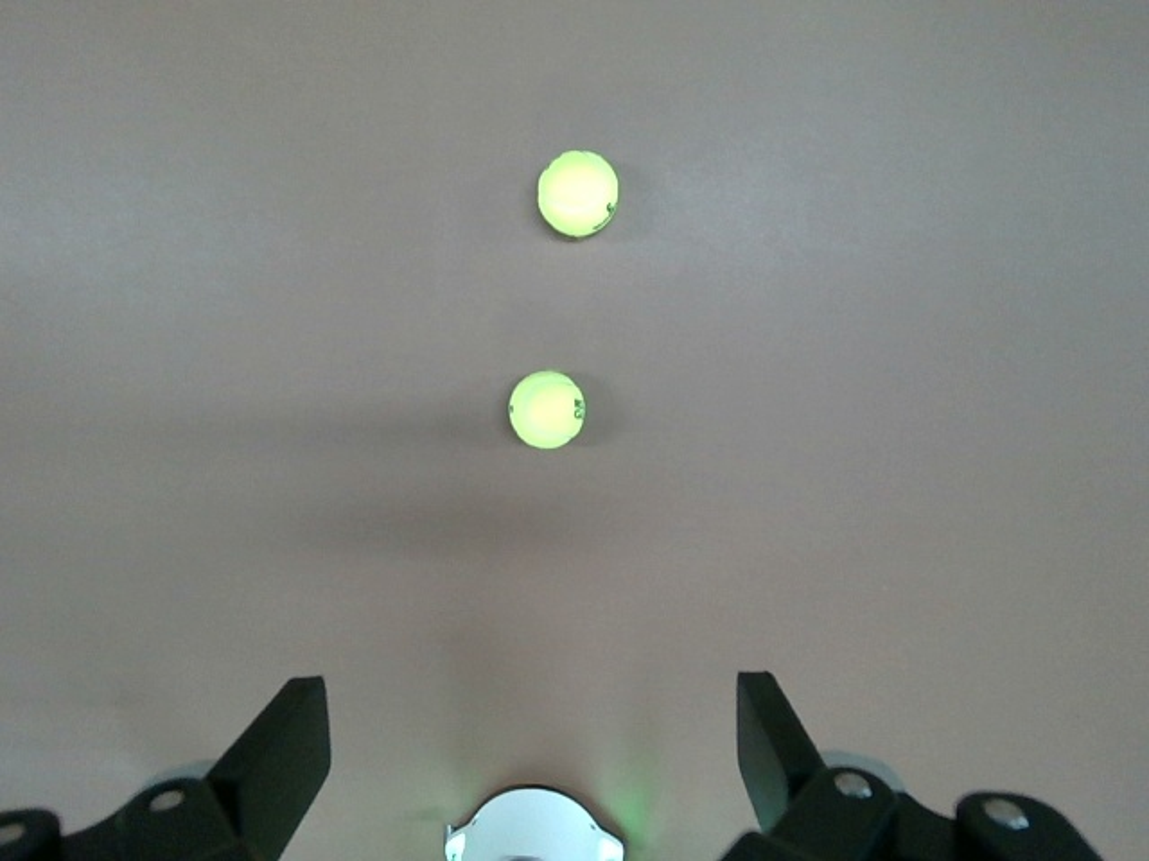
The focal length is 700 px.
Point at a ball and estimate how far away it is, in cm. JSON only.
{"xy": [580, 183], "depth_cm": 55.4}
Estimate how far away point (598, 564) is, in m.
0.678
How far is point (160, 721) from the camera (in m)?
0.734
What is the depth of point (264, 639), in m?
0.708
